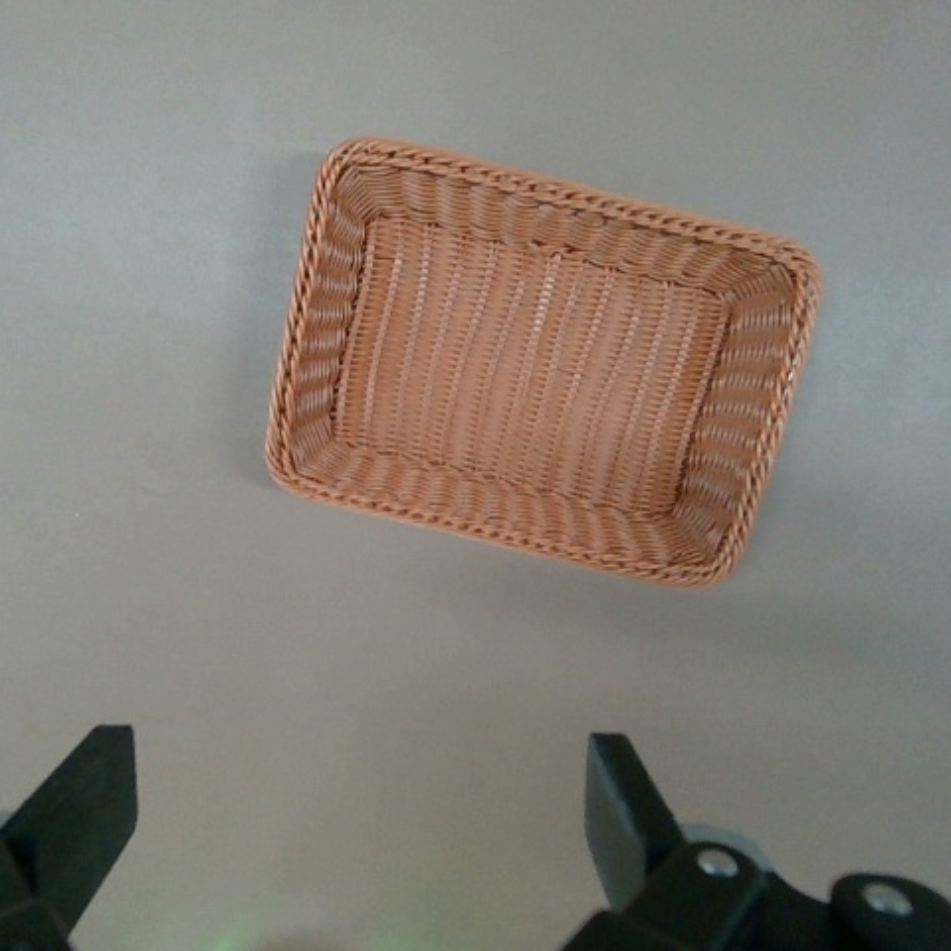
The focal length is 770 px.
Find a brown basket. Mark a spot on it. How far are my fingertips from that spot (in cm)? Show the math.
Where the fingertips would meet: at (362, 774), depth ~ 16.4 cm
Brown basket: at (537, 365), depth ~ 58.0 cm
Forward = object depth - fingertip depth = 58.0 - 16.4 = 41.6 cm
Right of the fingertips ~ 10.6 cm
Down from the fingertips ~ -15.2 cm
Total distance = sqrt(forward**2 + right**2 + down**2) = sqrt(41.6**2 + 10.6**2 + (-15.2)**2) = 45.5 cm
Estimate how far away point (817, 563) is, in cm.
60.5
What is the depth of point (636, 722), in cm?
63.3
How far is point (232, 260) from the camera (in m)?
0.575
